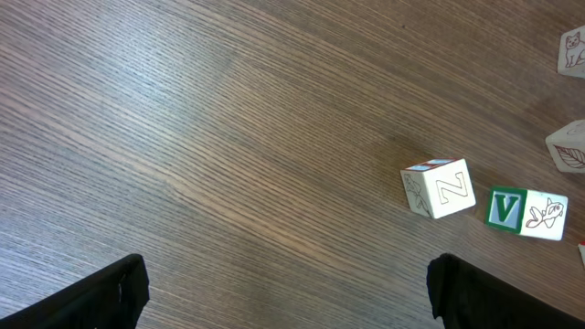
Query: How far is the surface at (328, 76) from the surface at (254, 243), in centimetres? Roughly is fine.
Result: It comes to 12 centimetres.
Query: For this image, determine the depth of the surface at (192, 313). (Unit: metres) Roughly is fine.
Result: Estimated at 0.19 metres.
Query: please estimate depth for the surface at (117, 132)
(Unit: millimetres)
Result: Roughly 184 millimetres from the viewpoint.
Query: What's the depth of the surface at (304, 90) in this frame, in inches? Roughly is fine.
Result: Its depth is about 8 inches.
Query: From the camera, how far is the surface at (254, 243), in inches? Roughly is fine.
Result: I'd say 8 inches.
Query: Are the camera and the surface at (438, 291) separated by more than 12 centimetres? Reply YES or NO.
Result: NO.
